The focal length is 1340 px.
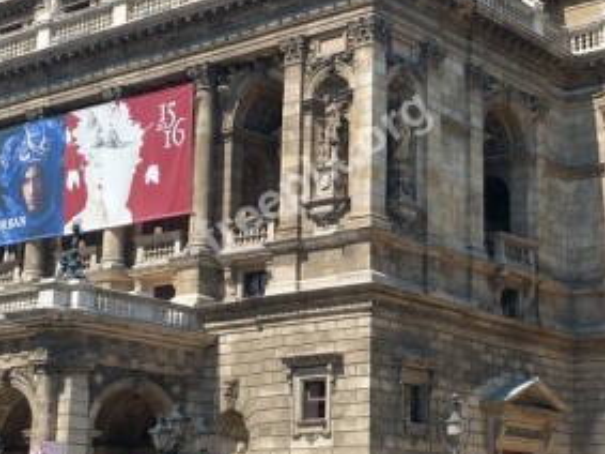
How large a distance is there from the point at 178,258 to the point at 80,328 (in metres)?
5.17

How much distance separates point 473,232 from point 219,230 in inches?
299

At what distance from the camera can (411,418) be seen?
3585 cm

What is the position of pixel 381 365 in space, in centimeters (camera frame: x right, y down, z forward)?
(207, 360, 3495)

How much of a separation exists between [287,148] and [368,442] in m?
8.98

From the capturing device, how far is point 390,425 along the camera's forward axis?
34.9 m

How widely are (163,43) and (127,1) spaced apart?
2294 mm

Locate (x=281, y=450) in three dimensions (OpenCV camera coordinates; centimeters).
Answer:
(-57, 601, 3610)

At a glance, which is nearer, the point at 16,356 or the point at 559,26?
the point at 16,356

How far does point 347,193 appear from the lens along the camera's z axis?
121 ft

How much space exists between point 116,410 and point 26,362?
3890 mm

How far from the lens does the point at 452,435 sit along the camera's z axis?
931 inches

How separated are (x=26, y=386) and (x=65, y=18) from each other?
1468 cm

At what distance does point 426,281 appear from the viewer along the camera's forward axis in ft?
122

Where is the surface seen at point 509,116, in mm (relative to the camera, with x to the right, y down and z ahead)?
(6621, -3515, 42633)

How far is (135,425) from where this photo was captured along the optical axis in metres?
40.7

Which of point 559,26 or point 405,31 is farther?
point 559,26

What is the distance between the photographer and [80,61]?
44657 millimetres

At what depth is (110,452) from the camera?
131 ft

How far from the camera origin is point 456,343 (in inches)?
1484
